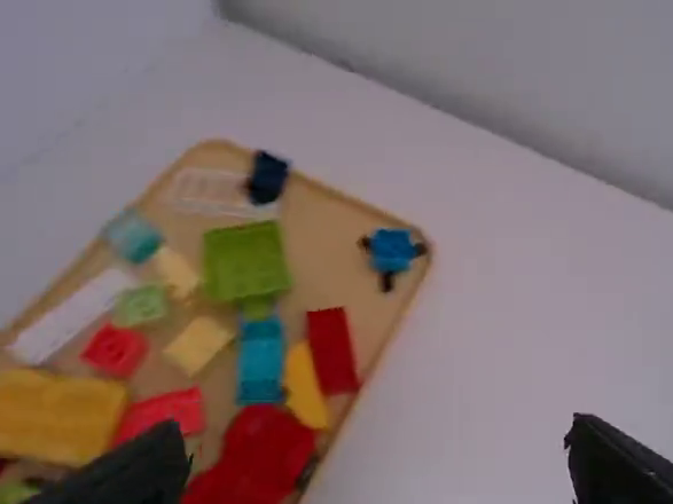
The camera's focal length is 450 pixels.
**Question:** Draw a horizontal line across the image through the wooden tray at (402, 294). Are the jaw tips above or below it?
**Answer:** below

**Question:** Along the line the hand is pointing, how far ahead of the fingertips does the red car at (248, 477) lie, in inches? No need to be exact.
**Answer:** 5 inches

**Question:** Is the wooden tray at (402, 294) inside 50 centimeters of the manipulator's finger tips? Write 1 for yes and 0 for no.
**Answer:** 1

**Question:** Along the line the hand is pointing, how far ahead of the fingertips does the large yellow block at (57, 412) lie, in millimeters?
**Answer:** 163 millimeters

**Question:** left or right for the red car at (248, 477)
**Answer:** left

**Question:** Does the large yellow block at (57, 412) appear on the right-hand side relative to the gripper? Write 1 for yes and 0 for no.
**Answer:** 0

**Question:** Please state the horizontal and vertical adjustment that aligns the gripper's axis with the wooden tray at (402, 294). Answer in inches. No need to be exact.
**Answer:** right by 1 inch, down by 4 inches

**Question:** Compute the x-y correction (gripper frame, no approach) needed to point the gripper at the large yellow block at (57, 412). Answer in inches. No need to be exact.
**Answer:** left by 9 inches, down by 6 inches

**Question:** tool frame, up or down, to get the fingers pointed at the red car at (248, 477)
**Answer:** down

